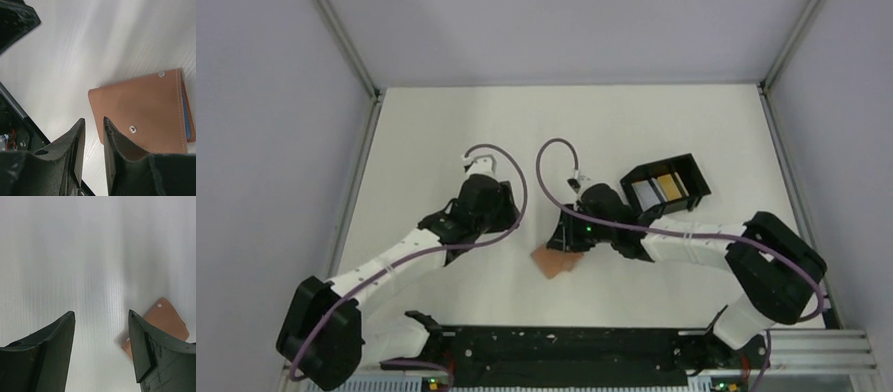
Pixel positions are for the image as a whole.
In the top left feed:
Is it a move to the right to line the TCP up with the card holder located at column 143, row 108?
Answer: Yes.
how far ahead of the gripper tips is the card holder located at column 143, row 108 along its axis
Answer in millimetres. Answer in a sentence.
Answer: Along the tool axis, the card holder located at column 143, row 108 sits beyond the tool tip by 20 millimetres.
